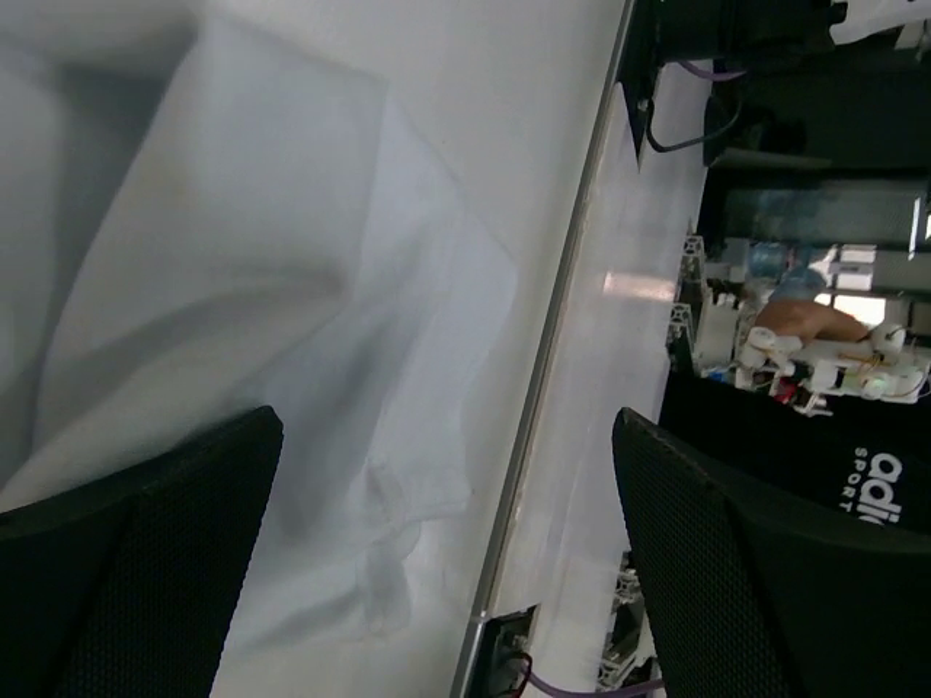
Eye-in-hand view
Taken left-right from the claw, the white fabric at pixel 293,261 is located 1.5 inches to the left.
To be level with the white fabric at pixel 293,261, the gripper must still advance 1.2 inches.
